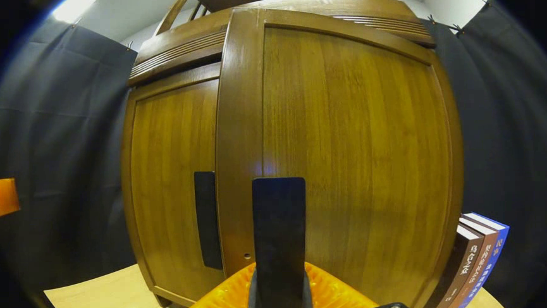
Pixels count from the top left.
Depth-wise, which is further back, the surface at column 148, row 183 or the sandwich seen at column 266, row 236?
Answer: sandwich not found
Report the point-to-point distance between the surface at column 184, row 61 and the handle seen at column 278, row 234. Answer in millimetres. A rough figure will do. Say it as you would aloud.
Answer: three hundred thirty-four millimetres
